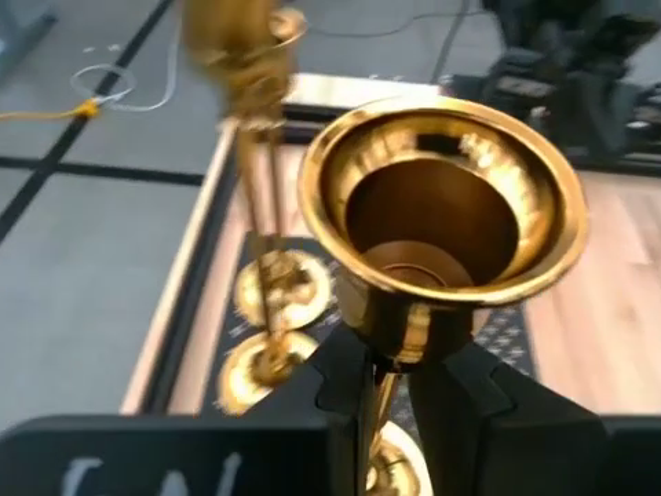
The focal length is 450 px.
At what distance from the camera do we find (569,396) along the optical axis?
0.421 metres

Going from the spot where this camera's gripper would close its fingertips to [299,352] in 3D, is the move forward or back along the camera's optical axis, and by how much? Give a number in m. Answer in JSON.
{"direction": "forward", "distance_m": 0.178}

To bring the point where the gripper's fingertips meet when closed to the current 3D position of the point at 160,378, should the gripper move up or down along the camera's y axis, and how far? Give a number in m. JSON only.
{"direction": "down", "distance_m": 0.098}

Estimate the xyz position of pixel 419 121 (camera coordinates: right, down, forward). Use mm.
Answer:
(18, -25, 87)

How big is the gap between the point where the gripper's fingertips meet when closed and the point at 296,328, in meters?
0.199

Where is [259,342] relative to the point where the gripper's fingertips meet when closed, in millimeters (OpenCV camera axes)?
(-61, 41, 182)

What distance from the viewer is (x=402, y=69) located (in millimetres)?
2411

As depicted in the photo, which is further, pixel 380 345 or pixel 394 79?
pixel 394 79

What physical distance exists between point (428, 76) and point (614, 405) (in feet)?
7.424

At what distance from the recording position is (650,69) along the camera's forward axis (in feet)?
8.267

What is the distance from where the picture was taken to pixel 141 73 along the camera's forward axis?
2258 mm

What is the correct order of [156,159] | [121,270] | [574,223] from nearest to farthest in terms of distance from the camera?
[574,223] < [121,270] < [156,159]

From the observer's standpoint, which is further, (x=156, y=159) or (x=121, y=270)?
(x=156, y=159)

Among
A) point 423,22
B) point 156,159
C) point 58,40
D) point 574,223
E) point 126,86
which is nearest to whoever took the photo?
point 574,223

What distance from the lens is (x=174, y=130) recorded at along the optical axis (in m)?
1.990

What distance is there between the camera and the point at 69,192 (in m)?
1.723

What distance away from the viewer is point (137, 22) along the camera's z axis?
256.5 cm

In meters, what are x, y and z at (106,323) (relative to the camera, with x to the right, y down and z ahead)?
(-0.679, 0.229, 1.380)

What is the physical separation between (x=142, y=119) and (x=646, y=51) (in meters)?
2.929

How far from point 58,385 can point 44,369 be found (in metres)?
0.068

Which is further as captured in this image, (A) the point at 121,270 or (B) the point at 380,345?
(A) the point at 121,270

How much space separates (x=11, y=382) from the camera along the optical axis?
1.255 meters

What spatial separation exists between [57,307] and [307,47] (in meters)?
1.847

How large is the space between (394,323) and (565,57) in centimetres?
42.1

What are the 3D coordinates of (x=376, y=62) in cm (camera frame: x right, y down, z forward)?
(25.5, -101.4, 243.5)

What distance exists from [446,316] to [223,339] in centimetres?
25.4

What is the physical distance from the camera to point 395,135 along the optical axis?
8.7cm
